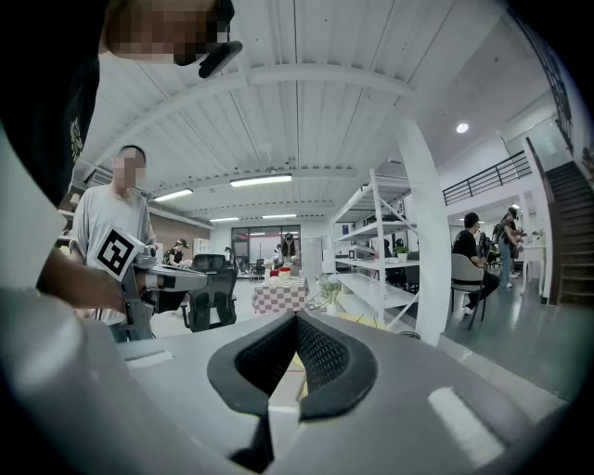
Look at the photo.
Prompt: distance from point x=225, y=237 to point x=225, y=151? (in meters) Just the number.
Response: 3.837

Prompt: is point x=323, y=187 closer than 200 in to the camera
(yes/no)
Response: Yes

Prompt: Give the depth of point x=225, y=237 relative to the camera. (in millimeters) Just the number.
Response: 5162

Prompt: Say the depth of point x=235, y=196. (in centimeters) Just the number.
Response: 373.6

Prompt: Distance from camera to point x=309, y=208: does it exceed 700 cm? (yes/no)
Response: No

